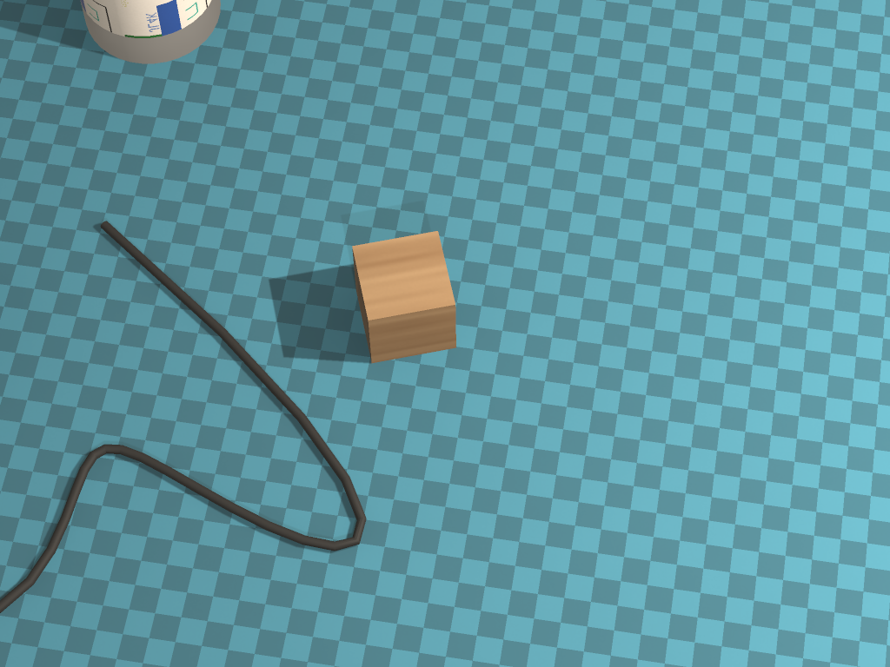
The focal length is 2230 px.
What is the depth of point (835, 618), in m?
0.686
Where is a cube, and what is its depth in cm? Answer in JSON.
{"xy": [405, 296], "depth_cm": 71.1}
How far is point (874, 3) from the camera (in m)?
0.802
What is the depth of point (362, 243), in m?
0.755
